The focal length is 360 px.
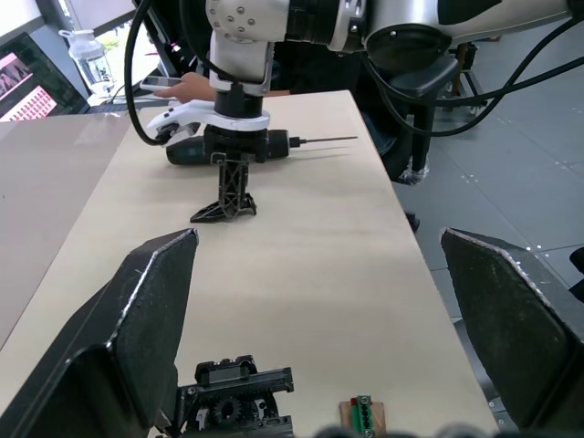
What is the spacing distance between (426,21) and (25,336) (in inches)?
16.67

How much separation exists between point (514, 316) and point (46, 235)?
18.53 inches

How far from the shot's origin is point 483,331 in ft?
0.265

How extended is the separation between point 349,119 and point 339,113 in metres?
0.025

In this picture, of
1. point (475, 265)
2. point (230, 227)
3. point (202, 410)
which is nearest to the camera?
point (475, 265)

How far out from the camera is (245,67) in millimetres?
332

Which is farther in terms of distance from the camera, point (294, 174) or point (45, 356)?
point (294, 174)

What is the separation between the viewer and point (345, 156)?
0.475 m

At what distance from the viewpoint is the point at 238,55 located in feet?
1.062

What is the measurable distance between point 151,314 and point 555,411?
76 millimetres

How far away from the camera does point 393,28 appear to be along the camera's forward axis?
27.5cm

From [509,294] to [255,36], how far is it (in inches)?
11.67

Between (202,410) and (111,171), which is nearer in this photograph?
(202,410)

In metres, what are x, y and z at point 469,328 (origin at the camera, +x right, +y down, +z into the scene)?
(0.044, 0.028, 0.086)

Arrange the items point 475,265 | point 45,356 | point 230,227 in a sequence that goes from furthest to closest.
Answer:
point 230,227 → point 475,265 → point 45,356

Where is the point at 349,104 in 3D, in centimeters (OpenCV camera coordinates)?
(9.8, -17.9, 58.1)

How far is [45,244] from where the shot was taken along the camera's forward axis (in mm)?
402

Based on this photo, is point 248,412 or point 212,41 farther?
point 212,41

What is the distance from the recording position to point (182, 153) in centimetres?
47.5

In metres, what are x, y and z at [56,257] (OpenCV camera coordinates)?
(-0.251, 0.046, 0.385)

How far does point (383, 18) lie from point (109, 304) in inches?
11.48

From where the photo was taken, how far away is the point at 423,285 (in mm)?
320

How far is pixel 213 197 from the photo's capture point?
0.431 meters
